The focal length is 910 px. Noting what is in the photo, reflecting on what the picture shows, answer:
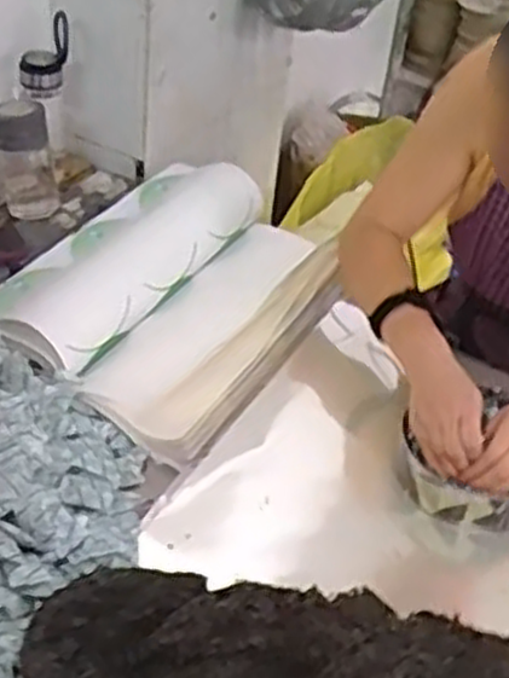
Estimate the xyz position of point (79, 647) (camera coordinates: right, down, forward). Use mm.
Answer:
(-145, 256, 743)

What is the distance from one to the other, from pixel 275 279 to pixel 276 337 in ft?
0.31

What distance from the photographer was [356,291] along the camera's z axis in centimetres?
121.2

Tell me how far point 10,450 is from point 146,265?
35.4 centimetres

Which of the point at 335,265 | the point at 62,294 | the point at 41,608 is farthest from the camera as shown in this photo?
the point at 335,265

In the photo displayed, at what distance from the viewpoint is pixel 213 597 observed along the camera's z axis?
795mm

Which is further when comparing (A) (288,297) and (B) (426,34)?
(B) (426,34)

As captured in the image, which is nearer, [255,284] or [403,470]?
[403,470]

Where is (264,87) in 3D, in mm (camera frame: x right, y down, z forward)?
(15, -419, 1540)

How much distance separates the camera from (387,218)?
1122mm

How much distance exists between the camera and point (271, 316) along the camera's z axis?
45.33 inches

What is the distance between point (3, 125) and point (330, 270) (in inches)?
18.59

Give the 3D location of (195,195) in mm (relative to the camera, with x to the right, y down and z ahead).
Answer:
(-83, -199, 1266)

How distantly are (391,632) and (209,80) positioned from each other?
0.94 meters

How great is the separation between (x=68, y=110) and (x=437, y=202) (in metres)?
0.54

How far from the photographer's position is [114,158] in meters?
1.36

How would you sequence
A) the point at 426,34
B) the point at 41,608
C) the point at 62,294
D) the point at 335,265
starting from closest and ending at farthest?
the point at 41,608, the point at 62,294, the point at 335,265, the point at 426,34

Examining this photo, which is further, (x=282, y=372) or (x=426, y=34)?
(x=426, y=34)

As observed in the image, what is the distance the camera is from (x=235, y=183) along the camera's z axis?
4.298ft

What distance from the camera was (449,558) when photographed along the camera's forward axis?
101.6cm

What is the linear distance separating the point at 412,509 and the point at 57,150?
720mm

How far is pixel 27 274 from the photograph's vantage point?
1147 millimetres

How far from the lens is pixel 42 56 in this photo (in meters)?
1.25
